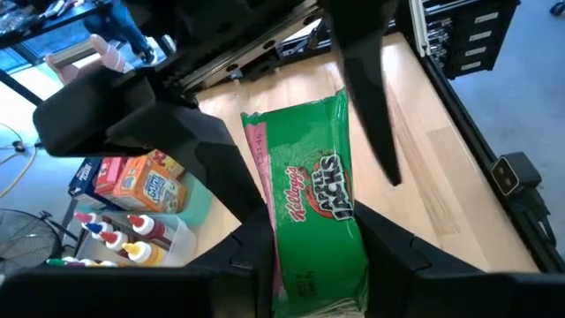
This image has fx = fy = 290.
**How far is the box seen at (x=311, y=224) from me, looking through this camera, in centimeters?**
Approximately 8.1 cm.

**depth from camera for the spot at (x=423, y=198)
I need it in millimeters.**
Approximately 433 mm.

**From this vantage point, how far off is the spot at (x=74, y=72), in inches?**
Approximately 22.1 in.

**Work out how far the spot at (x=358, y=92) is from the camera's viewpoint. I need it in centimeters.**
Approximately 11.1 cm.

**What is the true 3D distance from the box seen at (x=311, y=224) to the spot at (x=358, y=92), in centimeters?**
Approximately 5.8 cm.

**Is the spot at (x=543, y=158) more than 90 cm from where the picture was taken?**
Yes.

